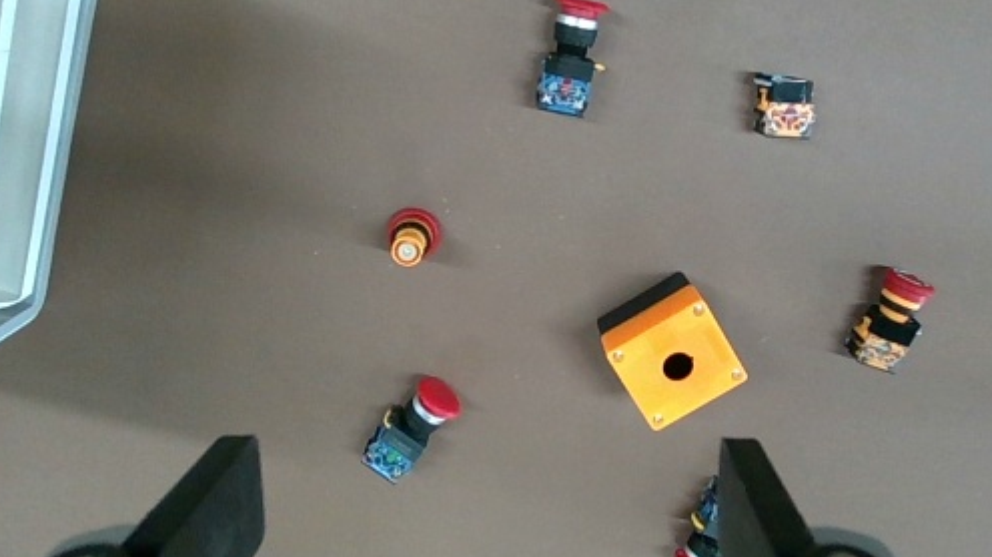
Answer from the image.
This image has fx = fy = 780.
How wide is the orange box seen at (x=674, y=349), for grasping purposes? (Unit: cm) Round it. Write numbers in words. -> Eight centimetres.
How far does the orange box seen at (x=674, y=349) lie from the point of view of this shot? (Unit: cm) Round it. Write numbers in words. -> Fifty-four centimetres.
